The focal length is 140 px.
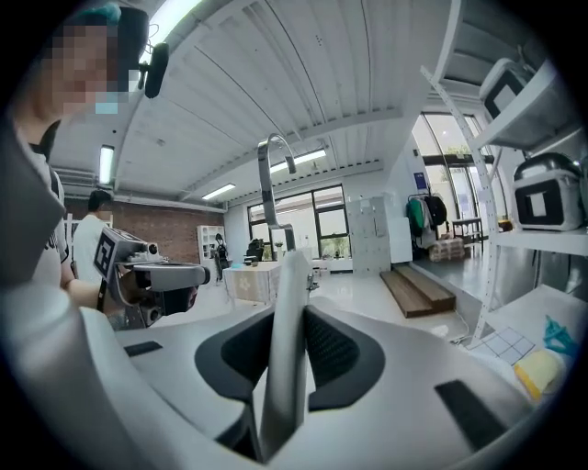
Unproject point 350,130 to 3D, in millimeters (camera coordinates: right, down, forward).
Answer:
(964, -1735, 1916)

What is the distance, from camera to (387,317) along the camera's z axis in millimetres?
1356

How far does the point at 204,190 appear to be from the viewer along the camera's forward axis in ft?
11.105

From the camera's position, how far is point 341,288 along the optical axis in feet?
8.122

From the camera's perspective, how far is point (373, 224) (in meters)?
2.762

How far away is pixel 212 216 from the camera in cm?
446.8

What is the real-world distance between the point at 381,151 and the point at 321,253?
9.777 ft

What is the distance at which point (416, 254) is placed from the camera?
95.87 inches

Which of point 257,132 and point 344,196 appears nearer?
point 257,132

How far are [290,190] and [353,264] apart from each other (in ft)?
8.872

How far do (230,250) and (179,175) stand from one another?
298.0cm

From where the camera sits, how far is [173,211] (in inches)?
132.57

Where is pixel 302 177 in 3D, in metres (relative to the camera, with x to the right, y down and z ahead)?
(0.265, -1.542, 3.628)

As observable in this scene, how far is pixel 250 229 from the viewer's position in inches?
182.56

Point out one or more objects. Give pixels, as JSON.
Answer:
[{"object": "metal hook", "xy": [263, 183]}]

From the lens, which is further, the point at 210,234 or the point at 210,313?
the point at 210,234

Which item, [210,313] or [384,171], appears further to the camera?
[384,171]

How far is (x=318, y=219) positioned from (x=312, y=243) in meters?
0.701
